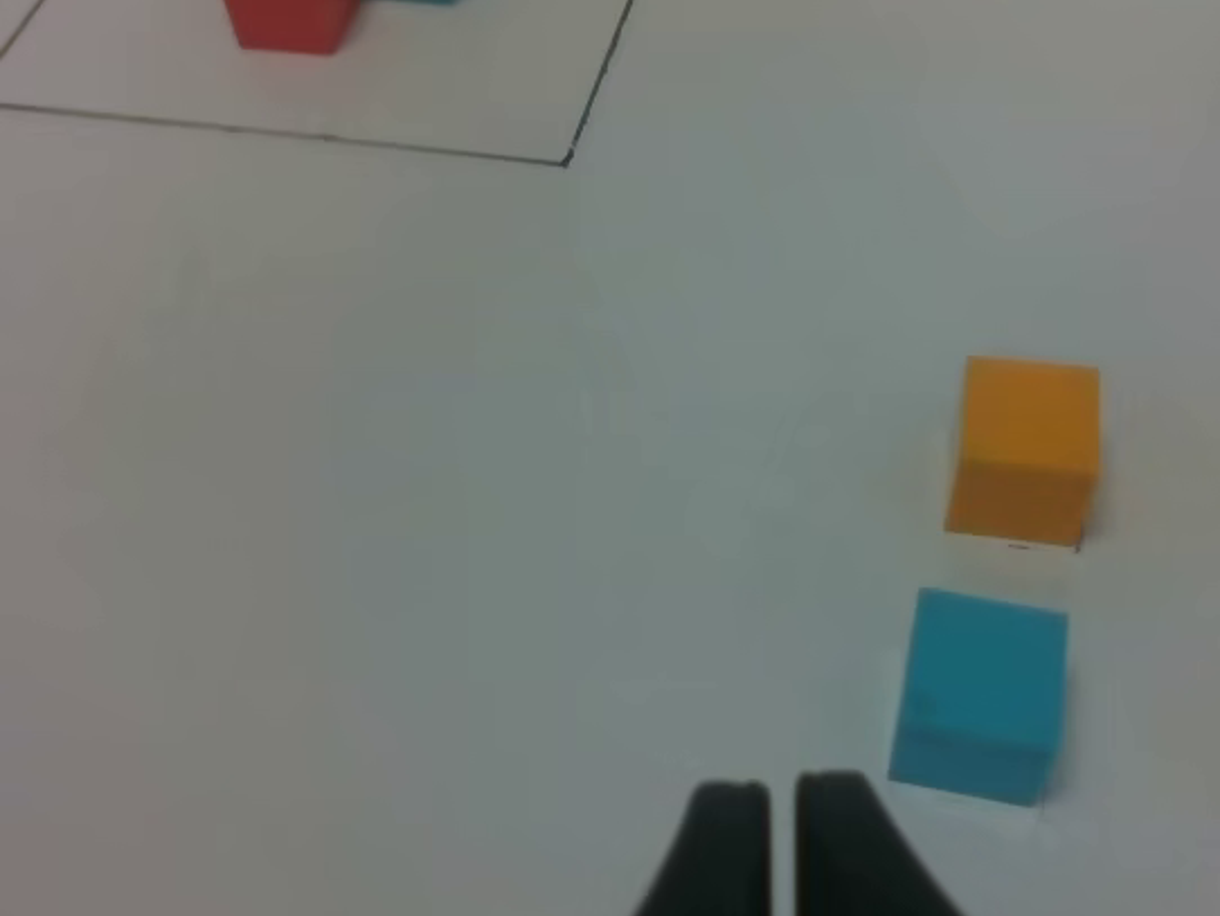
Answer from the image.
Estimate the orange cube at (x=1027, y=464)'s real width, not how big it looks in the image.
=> About 4.0 cm.
